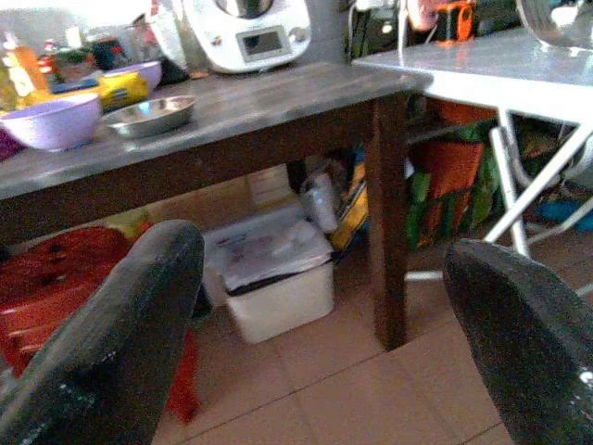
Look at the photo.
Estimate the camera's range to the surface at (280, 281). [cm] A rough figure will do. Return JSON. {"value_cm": 101}
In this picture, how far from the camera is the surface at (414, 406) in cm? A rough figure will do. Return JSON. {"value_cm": 89}
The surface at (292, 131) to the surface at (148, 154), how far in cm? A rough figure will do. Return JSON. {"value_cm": 22}
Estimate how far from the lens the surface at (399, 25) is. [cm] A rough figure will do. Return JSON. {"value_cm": 94}
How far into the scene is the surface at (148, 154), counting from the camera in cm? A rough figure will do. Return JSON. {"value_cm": 53}
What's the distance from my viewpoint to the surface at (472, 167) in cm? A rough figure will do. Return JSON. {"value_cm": 117}
